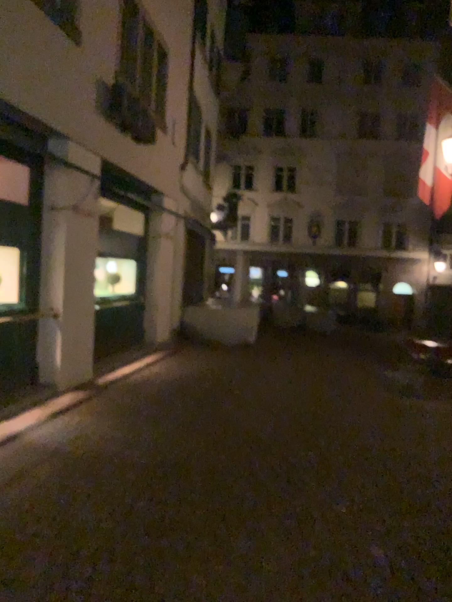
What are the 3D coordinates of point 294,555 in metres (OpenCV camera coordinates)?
(0.41, 1.54, 3.01)

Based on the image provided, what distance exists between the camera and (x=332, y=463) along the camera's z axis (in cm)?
456

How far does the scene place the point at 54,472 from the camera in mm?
3908

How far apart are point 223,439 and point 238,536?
1.79 m

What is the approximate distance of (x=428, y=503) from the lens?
12.9 feet

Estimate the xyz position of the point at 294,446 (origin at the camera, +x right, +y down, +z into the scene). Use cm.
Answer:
(66, 146, 488)

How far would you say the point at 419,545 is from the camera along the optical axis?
3248 mm

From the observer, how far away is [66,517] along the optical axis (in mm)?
3256

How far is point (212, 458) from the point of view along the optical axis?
176 inches

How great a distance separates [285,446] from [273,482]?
831 mm

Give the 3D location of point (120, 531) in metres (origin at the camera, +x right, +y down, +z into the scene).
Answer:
(-0.65, 1.46, 3.13)

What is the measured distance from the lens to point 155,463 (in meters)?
4.28

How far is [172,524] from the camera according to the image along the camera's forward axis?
3271mm

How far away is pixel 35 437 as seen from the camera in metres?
4.59
